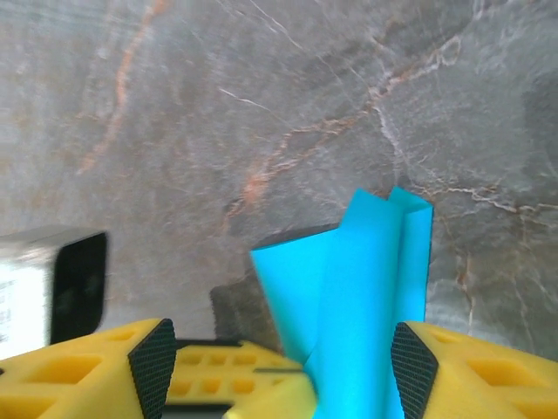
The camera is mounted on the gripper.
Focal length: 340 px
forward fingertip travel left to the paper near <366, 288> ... 1.7 centimeters.
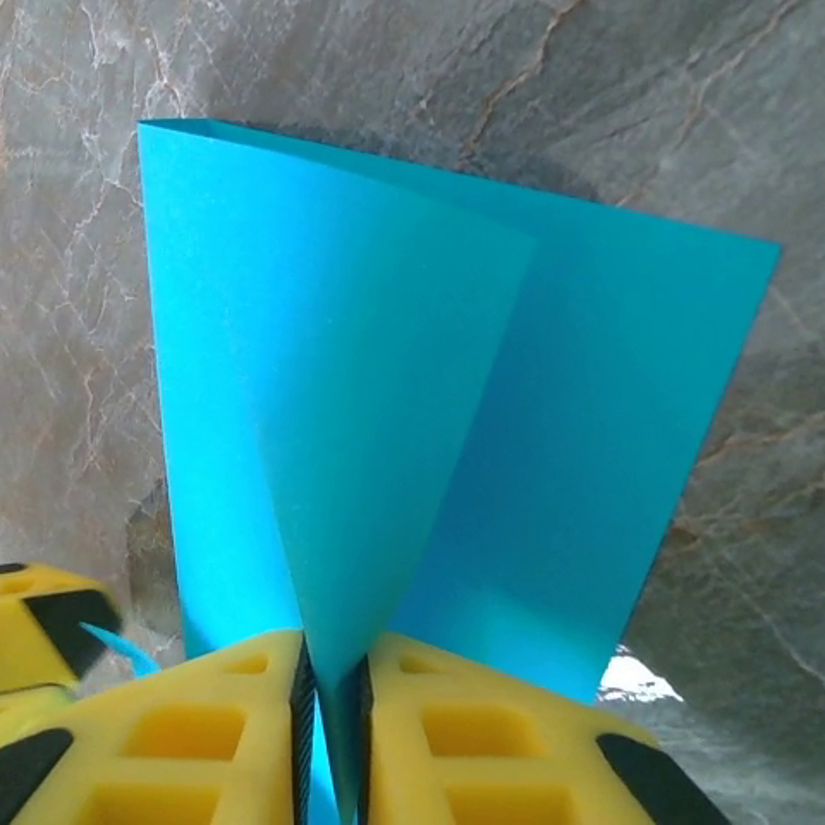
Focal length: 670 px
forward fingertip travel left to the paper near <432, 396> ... 1.7 centimeters.
